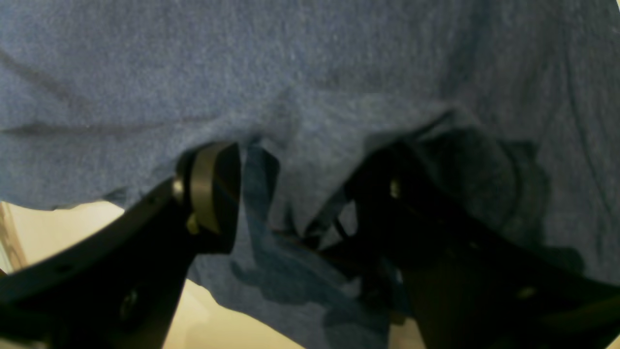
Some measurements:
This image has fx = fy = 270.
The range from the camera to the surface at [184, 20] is 12.7cm.
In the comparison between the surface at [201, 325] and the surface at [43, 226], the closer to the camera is the surface at [201, 325].
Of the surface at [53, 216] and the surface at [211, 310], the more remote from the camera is the surface at [53, 216].
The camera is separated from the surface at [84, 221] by 22.4cm.
